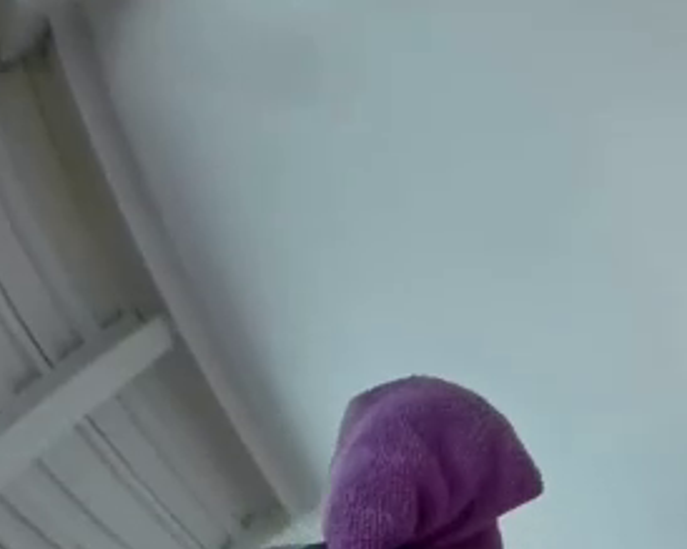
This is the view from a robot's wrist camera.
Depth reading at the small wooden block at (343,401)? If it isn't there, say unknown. unknown
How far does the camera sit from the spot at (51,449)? 125.3 cm
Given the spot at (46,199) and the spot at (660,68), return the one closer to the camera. the spot at (660,68)
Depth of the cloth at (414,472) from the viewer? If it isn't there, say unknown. 9.2 cm
